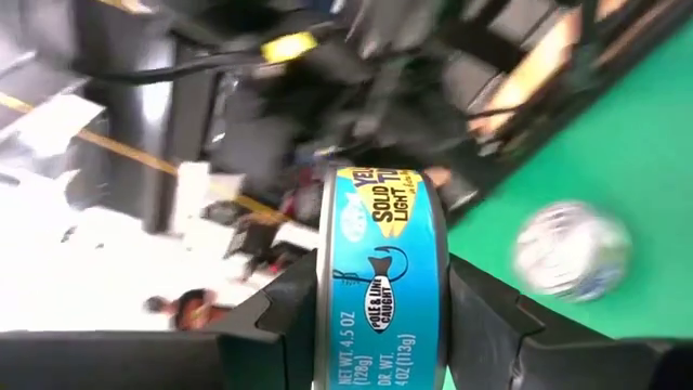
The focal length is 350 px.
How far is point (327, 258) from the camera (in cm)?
8.3
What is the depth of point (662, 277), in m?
0.247
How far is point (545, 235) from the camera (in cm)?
31.5
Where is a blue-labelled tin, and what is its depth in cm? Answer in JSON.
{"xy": [378, 249], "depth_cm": 8.4}
